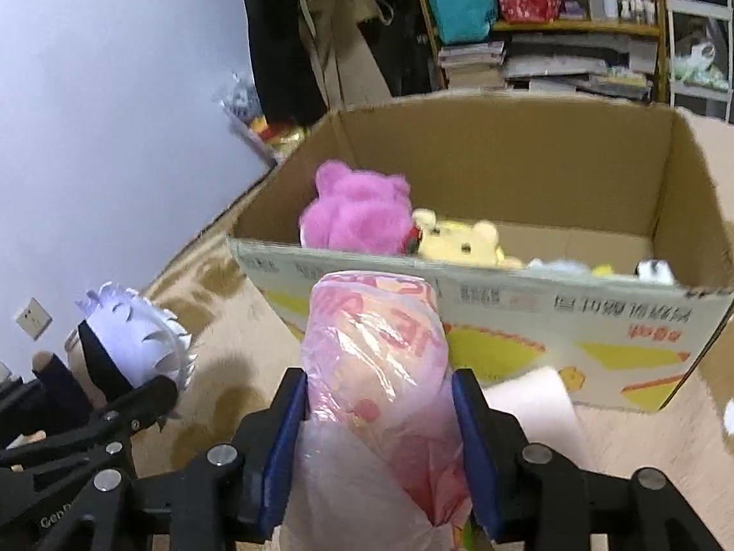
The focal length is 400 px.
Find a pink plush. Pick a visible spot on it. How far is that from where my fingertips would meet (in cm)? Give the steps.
Where the fingertips would meet: at (382, 387), depth ≈ 12.9 cm
Pink plush: at (360, 211), depth ≈ 19.9 cm
Forward = object depth - fingertip depth = 19.9 - 12.9 = 7.0 cm
Right of the fingertips ≈ -1.0 cm
Down from the fingertips ≈ -7.0 cm
Total distance = √(forward² + right² + down²) = √(7.0² + (-1.0)² + (-7.0)²) = 9.9 cm
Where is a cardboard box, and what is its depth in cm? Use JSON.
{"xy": [586, 179], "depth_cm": 24.1}
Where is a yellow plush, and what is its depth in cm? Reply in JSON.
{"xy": [446, 240], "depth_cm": 24.7}
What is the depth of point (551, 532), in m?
0.052
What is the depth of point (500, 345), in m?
0.177
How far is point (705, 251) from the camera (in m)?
0.136
